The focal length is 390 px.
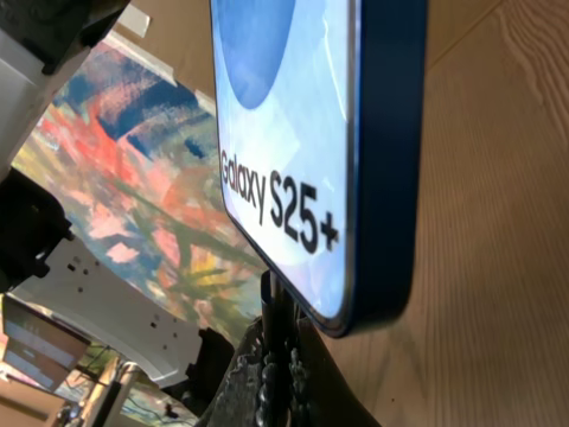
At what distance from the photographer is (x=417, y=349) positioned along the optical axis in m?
0.392

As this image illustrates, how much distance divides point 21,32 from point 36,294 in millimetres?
233

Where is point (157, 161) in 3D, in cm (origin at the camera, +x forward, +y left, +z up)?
(102.2, 34.4, 13.9)

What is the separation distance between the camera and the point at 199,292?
1.443 metres

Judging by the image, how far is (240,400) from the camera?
0.063 m

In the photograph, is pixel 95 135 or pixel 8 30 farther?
pixel 95 135

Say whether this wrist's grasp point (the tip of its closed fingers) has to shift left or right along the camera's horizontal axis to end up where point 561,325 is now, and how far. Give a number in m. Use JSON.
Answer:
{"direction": "right", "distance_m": 0.209}

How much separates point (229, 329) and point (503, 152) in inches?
53.39

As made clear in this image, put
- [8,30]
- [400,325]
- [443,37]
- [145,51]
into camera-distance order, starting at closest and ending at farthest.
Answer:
[8,30], [400,325], [443,37], [145,51]

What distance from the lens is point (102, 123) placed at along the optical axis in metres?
0.964

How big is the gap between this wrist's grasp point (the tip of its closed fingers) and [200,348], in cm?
38.5

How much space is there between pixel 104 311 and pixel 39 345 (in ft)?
5.914

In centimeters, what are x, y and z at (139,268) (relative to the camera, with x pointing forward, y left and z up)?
(141.8, 54.4, -20.7)

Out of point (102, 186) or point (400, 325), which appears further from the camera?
point (102, 186)

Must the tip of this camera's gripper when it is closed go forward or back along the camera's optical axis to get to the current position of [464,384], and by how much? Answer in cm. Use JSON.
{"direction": "forward", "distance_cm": 23.6}

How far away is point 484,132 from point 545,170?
0.120 metres

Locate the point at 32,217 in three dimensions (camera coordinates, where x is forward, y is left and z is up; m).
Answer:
(0.340, 0.230, -0.004)

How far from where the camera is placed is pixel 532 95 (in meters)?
0.447

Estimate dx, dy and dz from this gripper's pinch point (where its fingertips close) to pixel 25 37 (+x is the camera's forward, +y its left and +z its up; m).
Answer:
(0.104, 0.135, 0.129)

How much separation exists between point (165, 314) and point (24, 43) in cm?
30.4

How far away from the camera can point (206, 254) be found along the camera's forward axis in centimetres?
127.3

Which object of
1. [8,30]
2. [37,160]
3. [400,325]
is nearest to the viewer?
[8,30]

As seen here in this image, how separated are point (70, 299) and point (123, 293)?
5.4cm

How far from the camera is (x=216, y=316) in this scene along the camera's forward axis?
1.536 meters

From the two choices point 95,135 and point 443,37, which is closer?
point 443,37

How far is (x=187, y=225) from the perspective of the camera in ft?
3.898

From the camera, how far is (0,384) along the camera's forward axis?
2.679 meters
